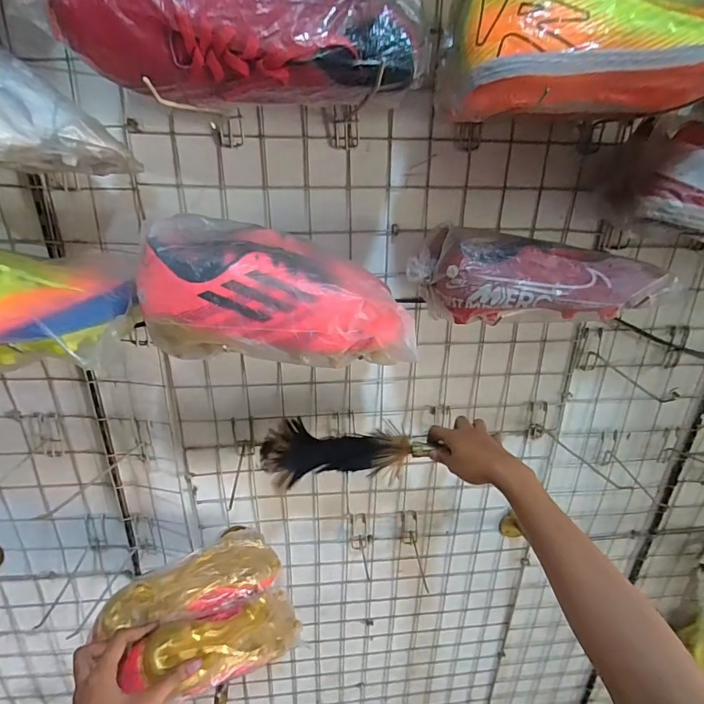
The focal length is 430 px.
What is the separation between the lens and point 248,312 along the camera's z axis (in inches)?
15.64

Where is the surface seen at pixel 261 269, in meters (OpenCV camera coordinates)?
(-0.082, -0.071, 0.400)

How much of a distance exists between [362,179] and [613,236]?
1.138ft

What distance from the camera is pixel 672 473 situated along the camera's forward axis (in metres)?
0.771

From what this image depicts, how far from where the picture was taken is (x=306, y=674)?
0.841 meters

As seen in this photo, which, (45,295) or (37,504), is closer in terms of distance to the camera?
(45,295)

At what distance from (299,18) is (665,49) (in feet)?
0.918

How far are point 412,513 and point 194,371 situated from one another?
435mm

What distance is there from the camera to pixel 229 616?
522mm

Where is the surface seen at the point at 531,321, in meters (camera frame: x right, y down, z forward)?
(0.259, -0.039, 0.637)

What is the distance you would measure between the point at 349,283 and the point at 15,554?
710mm

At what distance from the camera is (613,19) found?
1.176 feet

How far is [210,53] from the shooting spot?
0.352 metres

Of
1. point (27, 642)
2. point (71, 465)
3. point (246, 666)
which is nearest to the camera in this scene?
point (246, 666)

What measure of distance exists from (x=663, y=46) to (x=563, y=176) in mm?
222

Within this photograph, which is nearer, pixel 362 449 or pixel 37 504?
pixel 362 449

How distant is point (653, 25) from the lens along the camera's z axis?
1.181ft

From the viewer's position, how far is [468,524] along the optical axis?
2.505 feet

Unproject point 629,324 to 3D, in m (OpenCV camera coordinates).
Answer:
(0.414, -0.037, 0.659)

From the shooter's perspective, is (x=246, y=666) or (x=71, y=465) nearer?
(x=246, y=666)

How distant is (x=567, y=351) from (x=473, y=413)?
0.169 metres

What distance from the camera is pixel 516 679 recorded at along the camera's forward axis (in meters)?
0.914

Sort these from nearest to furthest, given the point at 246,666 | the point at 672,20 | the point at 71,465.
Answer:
the point at 672,20 < the point at 246,666 < the point at 71,465
